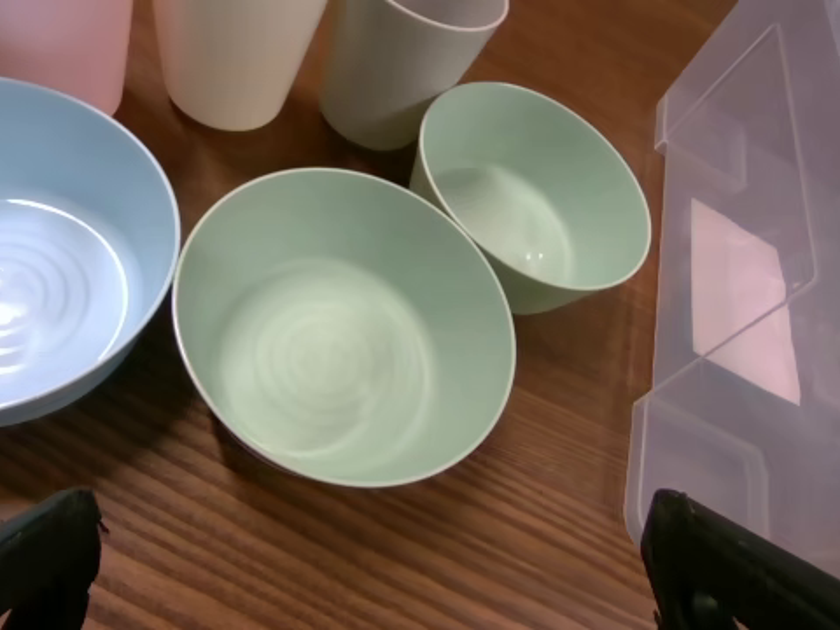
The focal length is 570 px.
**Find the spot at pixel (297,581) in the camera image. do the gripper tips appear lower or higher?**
Higher.

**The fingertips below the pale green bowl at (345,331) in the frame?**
Yes.

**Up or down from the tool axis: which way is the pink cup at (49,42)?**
Up.

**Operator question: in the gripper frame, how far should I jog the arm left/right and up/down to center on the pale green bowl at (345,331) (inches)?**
Left by 0.5 inches and down by 1.5 inches.

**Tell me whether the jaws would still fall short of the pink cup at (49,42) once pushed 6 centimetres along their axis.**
Yes.

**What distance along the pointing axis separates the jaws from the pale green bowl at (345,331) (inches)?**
5.6 inches.

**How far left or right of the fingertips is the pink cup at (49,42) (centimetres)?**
Left by 11.2 centimetres.

